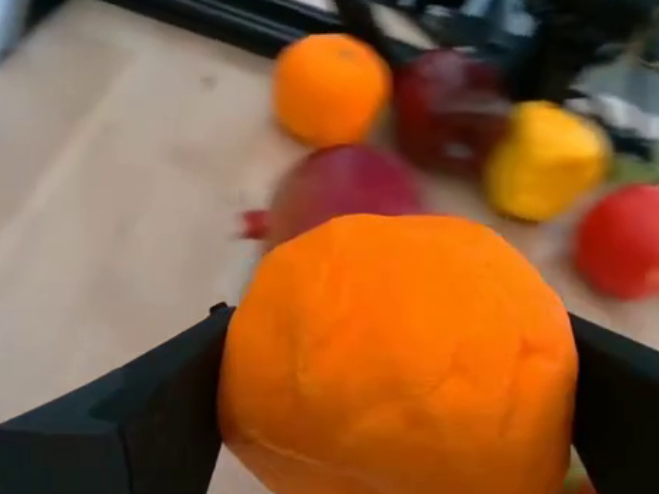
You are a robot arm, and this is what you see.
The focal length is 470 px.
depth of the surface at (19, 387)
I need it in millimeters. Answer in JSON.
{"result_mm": 174}
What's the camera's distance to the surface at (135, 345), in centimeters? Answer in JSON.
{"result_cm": 19.6}
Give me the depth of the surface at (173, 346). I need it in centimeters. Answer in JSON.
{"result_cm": 8.4}
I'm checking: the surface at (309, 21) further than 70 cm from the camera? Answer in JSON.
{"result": false}
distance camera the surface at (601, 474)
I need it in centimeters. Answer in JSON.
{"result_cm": 8.2}
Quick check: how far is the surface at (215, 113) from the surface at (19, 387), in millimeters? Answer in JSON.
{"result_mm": 192}
